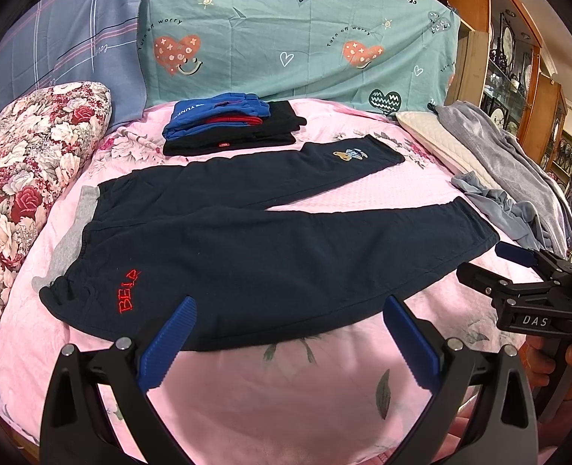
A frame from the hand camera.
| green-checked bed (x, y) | no green-checked bed in view |
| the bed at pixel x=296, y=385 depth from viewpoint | 138 mm |
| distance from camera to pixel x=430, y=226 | 298 mm |
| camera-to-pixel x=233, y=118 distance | 434 mm |
